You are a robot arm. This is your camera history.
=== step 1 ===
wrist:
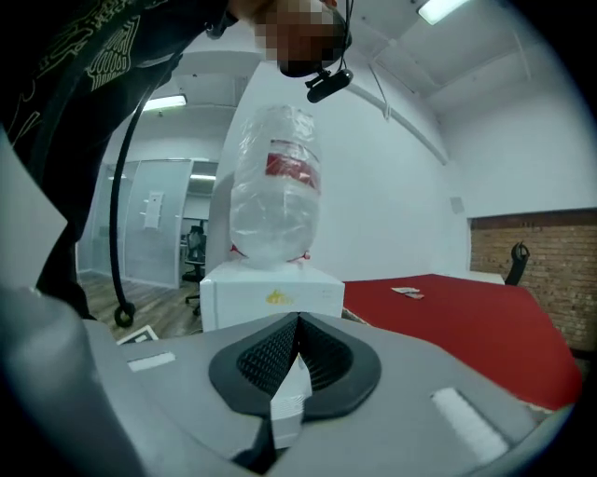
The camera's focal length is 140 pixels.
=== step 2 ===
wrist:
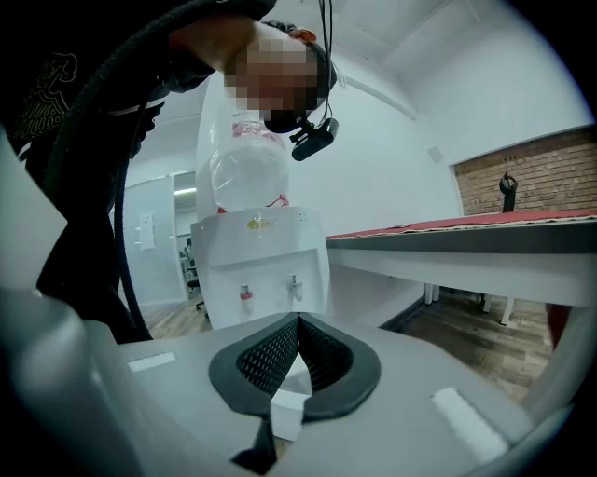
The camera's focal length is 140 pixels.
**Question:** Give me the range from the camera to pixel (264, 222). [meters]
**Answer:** 0.284

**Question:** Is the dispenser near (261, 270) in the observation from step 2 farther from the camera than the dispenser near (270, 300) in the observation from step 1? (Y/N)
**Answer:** Y

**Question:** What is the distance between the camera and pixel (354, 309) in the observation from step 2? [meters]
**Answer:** 0.738

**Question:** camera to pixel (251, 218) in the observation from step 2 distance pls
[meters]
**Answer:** 0.276

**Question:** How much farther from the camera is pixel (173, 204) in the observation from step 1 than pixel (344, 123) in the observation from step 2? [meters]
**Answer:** 1.163

